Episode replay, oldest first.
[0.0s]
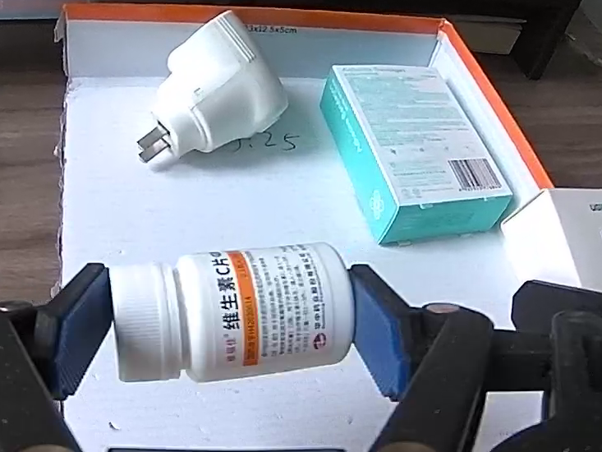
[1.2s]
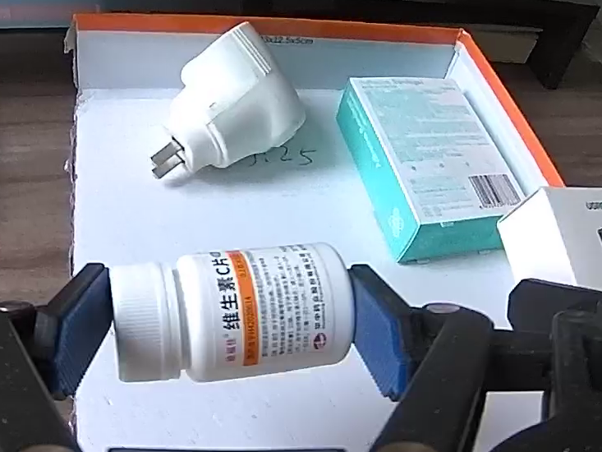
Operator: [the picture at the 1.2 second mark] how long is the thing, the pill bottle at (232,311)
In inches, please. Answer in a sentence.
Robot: The longest side of the pill bottle at (232,311) is approximately 2.1 inches.
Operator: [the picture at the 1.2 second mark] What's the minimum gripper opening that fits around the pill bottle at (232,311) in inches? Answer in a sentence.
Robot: The true width of the pill bottle at (232,311) is 1.1 inches.
